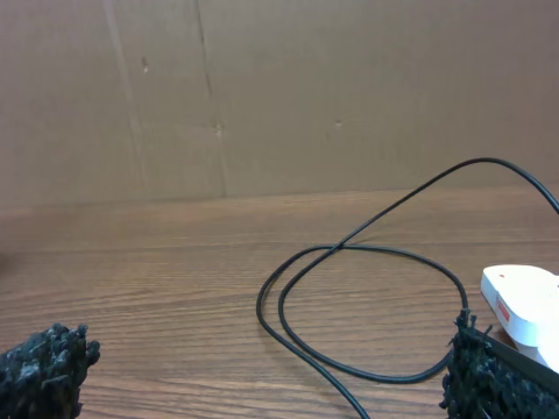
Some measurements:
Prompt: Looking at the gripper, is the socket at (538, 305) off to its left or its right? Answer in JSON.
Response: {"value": "right"}

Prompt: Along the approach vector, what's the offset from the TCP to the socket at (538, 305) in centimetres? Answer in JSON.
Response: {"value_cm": 14.8}

